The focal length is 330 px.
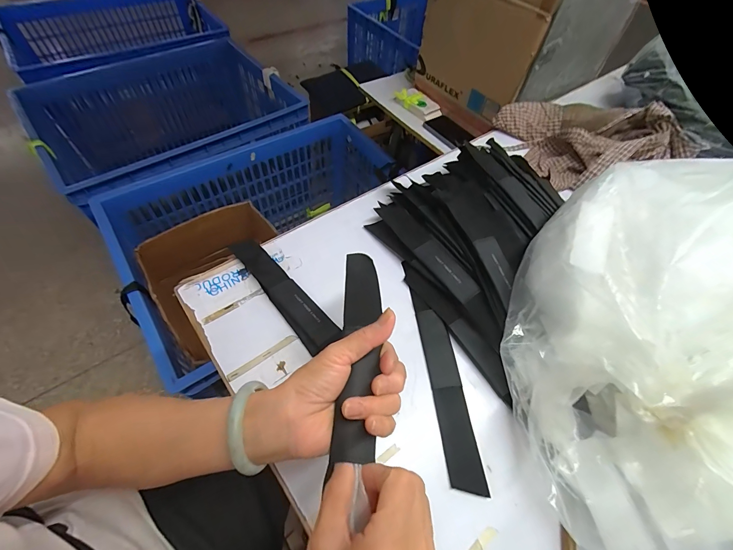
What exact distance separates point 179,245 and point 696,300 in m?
1.003

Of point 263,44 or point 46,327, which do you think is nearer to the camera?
point 46,327

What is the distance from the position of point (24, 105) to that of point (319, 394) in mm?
1495

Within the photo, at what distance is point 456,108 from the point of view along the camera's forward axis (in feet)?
2.631

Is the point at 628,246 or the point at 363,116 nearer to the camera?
the point at 628,246

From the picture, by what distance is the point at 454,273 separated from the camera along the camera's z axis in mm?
456

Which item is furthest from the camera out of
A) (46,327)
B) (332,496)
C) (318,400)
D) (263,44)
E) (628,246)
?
(263,44)

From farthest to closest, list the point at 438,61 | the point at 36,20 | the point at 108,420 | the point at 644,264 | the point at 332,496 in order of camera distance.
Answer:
the point at 36,20
the point at 438,61
the point at 644,264
the point at 108,420
the point at 332,496

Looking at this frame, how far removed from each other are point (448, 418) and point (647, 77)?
0.796m

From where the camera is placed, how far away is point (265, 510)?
365 millimetres

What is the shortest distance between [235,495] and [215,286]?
0.838 feet

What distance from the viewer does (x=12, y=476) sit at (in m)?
0.207

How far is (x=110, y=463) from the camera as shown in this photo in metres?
0.264

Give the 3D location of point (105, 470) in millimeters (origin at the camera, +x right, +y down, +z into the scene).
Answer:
(-213, 159, 266)

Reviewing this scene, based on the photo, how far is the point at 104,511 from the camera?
0.326m

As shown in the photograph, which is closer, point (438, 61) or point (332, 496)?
point (332, 496)

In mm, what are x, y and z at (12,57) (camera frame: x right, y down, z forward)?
(-1240, -760, 1142)

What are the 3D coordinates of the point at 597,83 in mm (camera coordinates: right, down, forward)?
(589, -489, 833)

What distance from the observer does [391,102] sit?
2.861 feet

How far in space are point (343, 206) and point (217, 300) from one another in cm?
24.8

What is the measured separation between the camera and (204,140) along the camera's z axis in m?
1.012

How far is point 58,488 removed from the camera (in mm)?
261

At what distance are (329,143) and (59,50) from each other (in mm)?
1414
